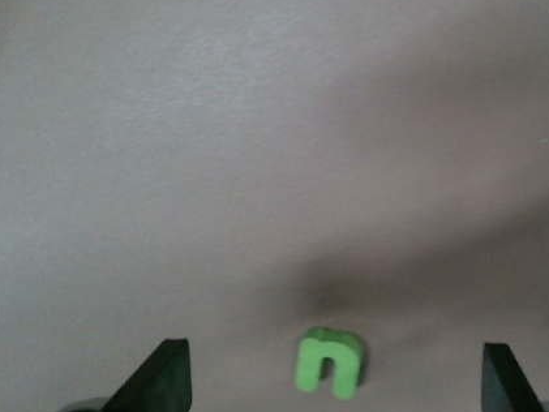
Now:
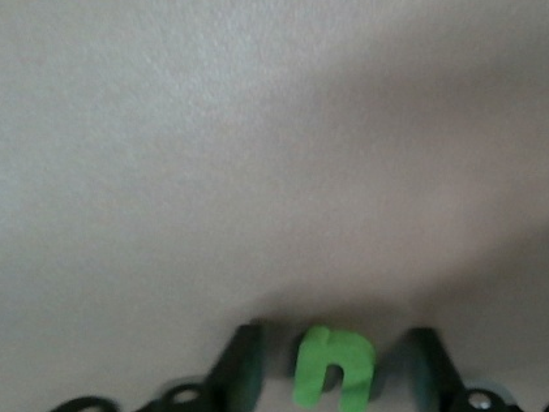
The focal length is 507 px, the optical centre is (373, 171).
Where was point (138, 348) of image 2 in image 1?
hidden
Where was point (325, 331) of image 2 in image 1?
[321, 332]
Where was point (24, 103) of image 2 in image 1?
[80, 155]
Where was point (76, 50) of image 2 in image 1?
[120, 114]
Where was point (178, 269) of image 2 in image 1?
[203, 283]
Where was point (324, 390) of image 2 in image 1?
[320, 377]
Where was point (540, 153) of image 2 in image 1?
[485, 190]
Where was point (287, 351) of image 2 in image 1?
[292, 346]
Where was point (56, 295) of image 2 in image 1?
[108, 304]
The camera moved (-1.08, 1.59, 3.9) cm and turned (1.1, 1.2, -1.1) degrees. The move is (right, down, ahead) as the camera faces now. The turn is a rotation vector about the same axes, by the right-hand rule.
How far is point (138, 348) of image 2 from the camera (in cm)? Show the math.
Match in image 1: hidden, so can't triangulate
Estimated depth ≈ 16.5 cm
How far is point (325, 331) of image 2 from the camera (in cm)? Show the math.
Match in image 1: (321, 332)
Lens distortion: small
Without the rotation = (321, 332) rotated by (-1.1, -1.2, 1.1) degrees = (307, 342)
Disparity in x = 307 − 325 = -18 px
Pixels from centre = 307 − 373 = -66 px
Depth = (focal length × move right − pixels from centre × move ahead) / disparity = (507 × (-1.08) − (-66) × 3.9) / (-18) = (-547.56 − (-257.4)) / (-18) = -290.16 / (-18) = 16.1 cm
